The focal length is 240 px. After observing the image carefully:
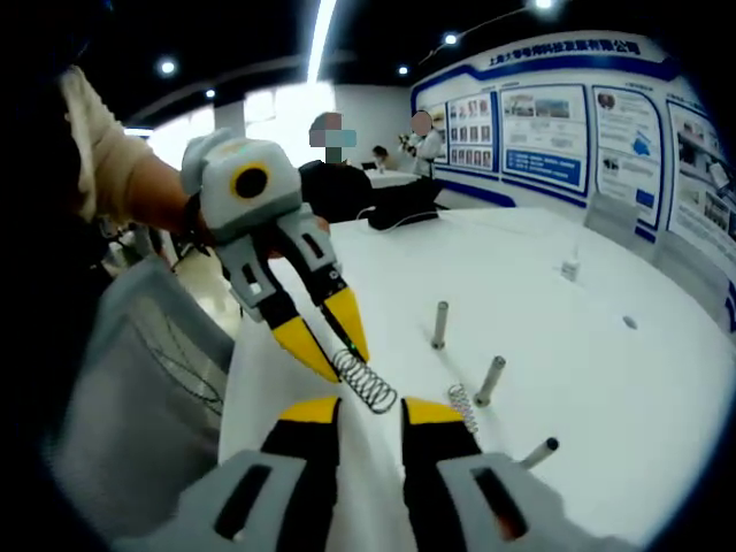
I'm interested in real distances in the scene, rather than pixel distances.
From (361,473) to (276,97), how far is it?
5.053m

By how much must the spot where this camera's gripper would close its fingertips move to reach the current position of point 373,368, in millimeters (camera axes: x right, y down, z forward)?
(-3, 25, 118)

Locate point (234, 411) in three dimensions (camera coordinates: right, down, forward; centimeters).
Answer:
(-13.9, 12.7, 19.2)

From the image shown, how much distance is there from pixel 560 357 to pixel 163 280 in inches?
18.81

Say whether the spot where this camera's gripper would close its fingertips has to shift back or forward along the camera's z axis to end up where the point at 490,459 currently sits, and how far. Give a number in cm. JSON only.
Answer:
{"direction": "back", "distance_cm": 7.2}

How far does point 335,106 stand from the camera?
3.601m

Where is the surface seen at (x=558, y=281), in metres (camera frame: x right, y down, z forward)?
(0.356, -0.008, 0.363)

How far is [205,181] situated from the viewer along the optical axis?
11.7cm

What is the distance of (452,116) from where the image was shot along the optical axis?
2.845 m

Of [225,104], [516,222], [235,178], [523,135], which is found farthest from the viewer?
[225,104]

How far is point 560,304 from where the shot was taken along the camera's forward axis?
0.994 feet

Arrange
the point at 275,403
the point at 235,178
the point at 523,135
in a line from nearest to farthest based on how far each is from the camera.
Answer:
the point at 235,178, the point at 275,403, the point at 523,135

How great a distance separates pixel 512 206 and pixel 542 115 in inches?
46.31

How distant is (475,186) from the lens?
2947mm

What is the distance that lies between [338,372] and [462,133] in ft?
12.085

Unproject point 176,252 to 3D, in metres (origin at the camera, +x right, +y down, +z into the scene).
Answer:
(-2.992, -0.506, 2.804)

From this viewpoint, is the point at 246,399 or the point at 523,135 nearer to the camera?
the point at 246,399

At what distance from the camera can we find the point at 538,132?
1609 mm

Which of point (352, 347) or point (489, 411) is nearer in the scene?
point (352, 347)

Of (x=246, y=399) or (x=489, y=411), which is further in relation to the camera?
(x=246, y=399)

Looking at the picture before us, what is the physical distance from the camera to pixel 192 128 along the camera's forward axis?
2928mm

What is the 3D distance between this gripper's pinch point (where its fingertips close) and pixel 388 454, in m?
0.081

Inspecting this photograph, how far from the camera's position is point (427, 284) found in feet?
1.252

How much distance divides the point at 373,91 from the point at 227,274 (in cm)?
510.6

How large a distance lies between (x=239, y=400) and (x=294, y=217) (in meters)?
0.191

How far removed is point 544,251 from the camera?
1.578ft

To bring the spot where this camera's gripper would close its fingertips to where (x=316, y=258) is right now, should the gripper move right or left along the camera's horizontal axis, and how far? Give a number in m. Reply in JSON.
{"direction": "left", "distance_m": 0.042}
